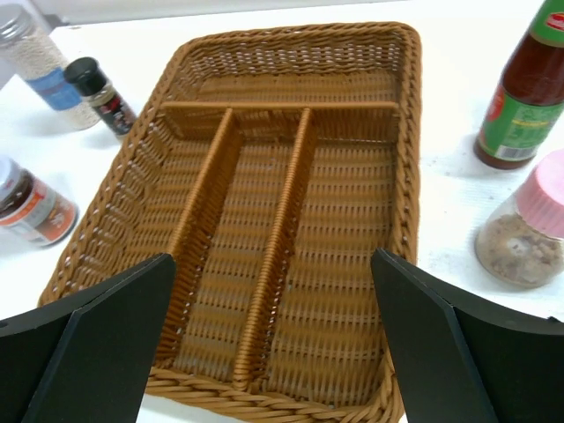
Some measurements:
Operator: Let me know the depth of the point at (x=150, y=18).
Robot: 25.9 inches.
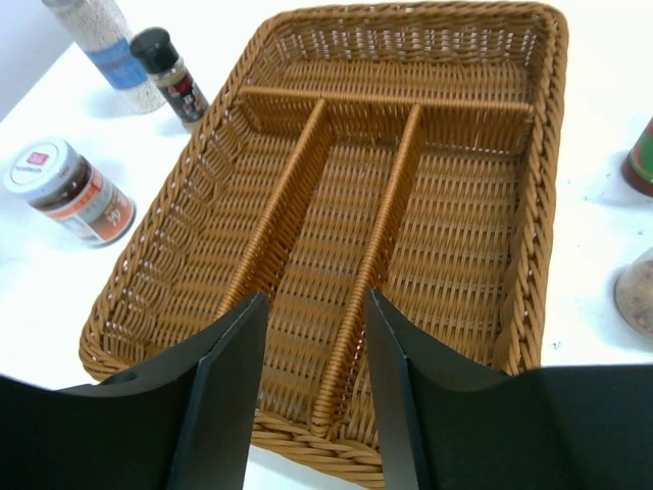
Operator: Let me know the depth of the point at (x=588, y=181).
Robot: 12.6 inches.
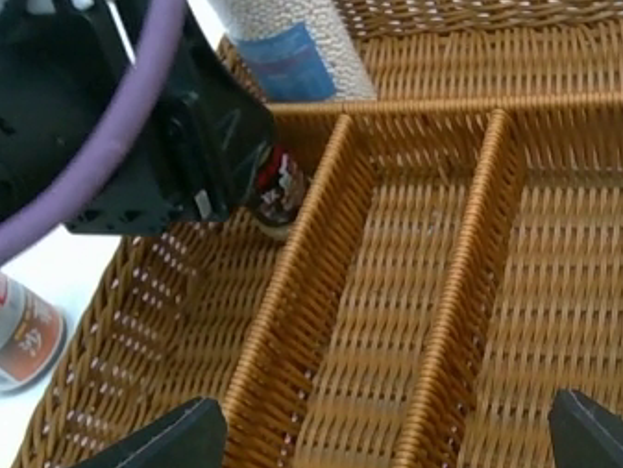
Operator: Let me know the depth of the point at (x=485, y=15).
Robot: 17.6 inches.
